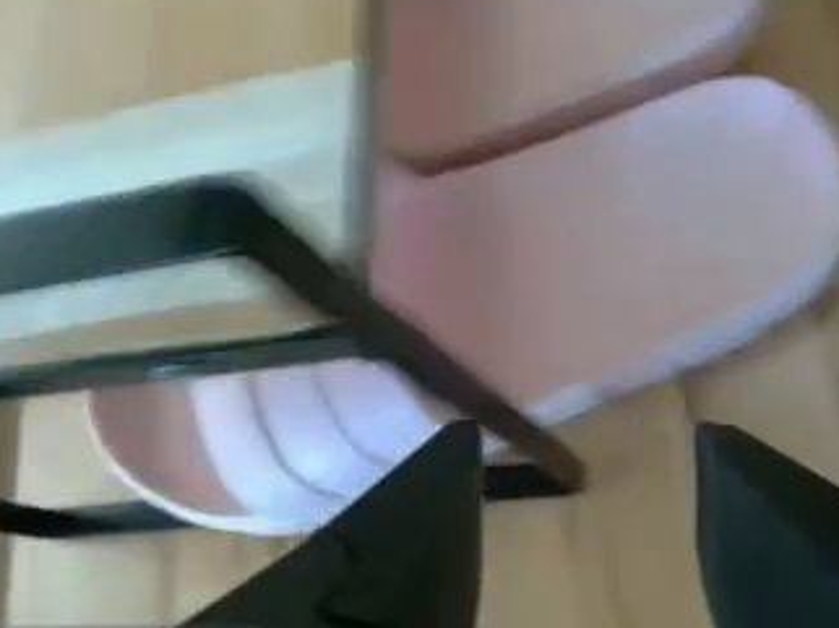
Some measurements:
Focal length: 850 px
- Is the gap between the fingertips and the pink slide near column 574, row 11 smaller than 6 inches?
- no
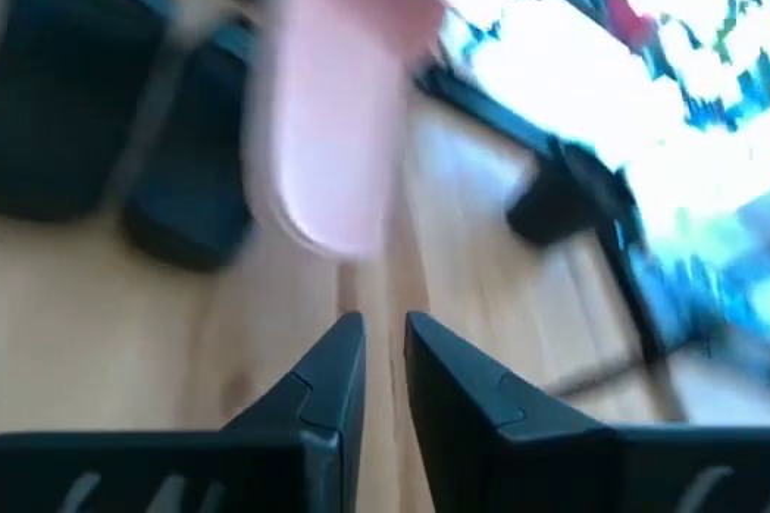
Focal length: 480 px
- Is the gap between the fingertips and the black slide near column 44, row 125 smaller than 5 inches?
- no
